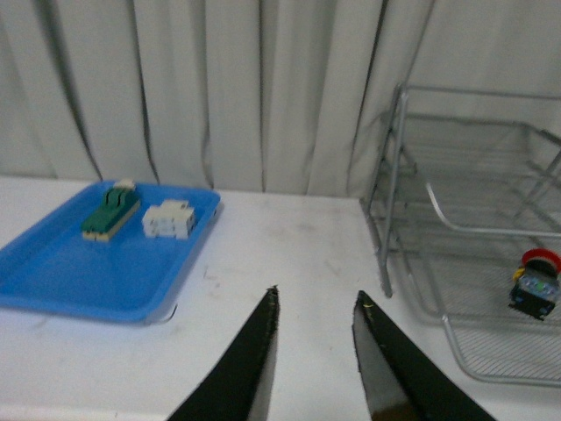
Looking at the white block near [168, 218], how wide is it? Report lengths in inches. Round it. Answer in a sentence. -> The true width of the white block near [168, 218] is 3 inches.
